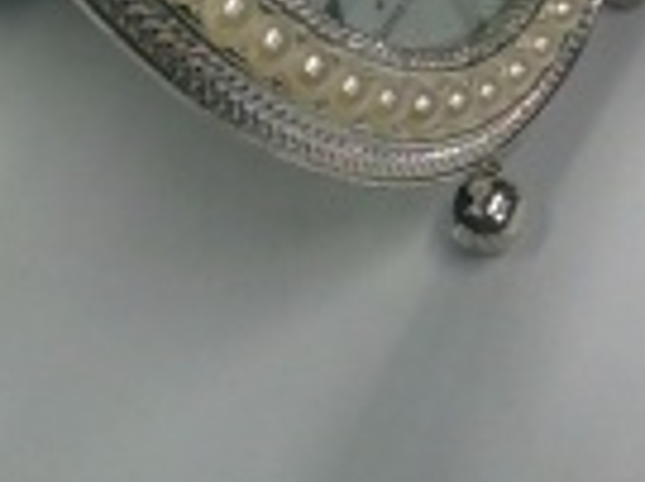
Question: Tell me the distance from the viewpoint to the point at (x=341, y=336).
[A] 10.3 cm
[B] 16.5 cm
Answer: [B] 16.5 cm

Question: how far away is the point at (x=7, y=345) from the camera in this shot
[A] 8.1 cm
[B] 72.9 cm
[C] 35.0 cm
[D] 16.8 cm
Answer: [D] 16.8 cm

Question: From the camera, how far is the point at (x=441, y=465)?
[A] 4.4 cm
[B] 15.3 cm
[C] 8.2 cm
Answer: [B] 15.3 cm

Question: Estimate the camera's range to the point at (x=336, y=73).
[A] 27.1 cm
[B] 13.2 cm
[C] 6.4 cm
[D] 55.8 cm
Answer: [B] 13.2 cm

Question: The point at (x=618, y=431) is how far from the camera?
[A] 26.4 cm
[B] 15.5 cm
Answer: [B] 15.5 cm

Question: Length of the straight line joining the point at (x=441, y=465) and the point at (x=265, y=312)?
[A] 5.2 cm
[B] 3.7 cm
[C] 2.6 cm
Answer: [B] 3.7 cm

